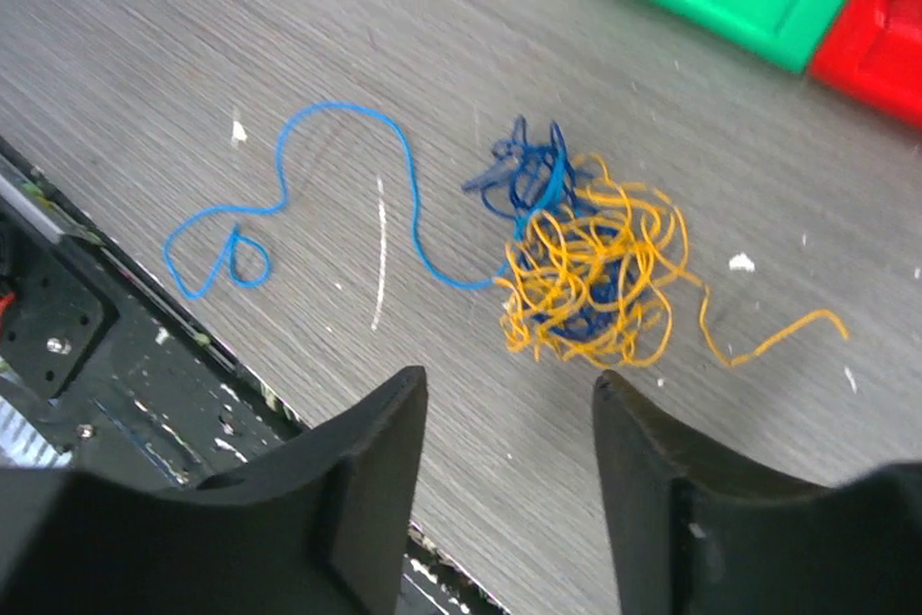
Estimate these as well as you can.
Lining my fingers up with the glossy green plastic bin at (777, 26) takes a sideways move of 104 millimetres right.
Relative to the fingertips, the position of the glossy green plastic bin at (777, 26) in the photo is higher.
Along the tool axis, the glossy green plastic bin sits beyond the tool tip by 138 millimetres.
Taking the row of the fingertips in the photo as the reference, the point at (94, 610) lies below it.
